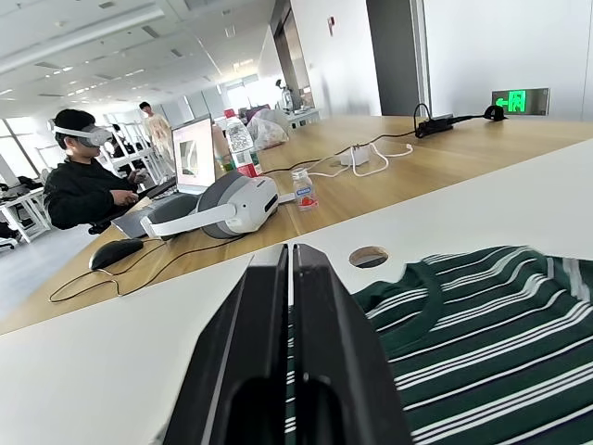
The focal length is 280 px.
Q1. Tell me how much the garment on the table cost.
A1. The photo can't show what the garment cost.

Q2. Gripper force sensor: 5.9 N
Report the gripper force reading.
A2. 5.9 N

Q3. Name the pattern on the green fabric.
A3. White stripes

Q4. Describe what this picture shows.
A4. A gripper reaches over a white table with a piece of clothing on it, next to a wooden surface holding a VR headset, a laptop, bottles and cables, while a person wearing a headset stands in the background of an office.

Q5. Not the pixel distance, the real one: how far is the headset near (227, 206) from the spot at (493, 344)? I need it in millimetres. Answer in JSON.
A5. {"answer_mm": 399}

